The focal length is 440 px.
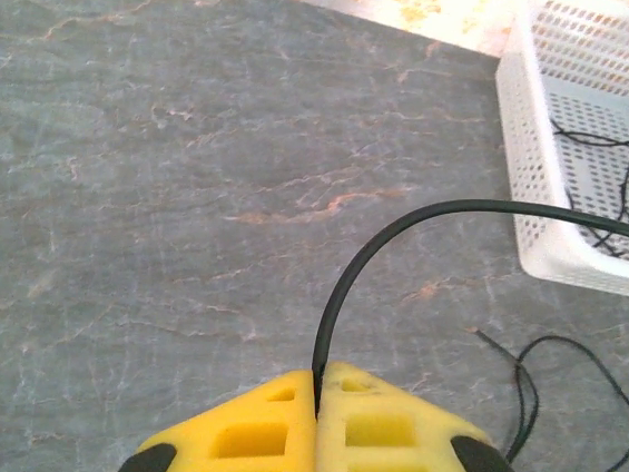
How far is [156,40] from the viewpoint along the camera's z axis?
17.63 inches

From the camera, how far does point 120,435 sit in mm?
289

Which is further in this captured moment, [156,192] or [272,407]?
[156,192]

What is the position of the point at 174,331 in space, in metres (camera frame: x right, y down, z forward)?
(-0.103, 0.070, 0.325)

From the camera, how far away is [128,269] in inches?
13.29

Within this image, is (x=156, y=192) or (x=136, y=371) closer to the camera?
(x=136, y=371)

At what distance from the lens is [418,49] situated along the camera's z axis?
0.529 meters

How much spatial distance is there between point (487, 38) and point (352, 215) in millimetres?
323

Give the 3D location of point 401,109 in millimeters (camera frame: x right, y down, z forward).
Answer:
(95, -139, 477)

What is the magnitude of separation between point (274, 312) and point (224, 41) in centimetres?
30.2

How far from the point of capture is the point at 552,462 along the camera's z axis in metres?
0.339

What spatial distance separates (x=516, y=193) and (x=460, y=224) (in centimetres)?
6.7

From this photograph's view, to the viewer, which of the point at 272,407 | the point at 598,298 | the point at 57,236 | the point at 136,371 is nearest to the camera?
the point at 272,407

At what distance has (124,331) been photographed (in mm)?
318

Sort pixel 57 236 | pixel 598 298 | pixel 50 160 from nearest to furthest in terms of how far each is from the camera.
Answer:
pixel 57 236, pixel 50 160, pixel 598 298

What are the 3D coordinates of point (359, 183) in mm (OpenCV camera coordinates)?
(43, -51, 420)

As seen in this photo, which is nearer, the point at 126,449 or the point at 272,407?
the point at 272,407

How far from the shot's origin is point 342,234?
15.40 inches

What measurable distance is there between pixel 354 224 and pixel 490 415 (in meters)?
0.192

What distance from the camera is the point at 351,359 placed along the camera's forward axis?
1.126 feet

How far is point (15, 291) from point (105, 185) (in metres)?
0.104

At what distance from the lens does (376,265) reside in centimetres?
38.4

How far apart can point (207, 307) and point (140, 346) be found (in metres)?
0.054
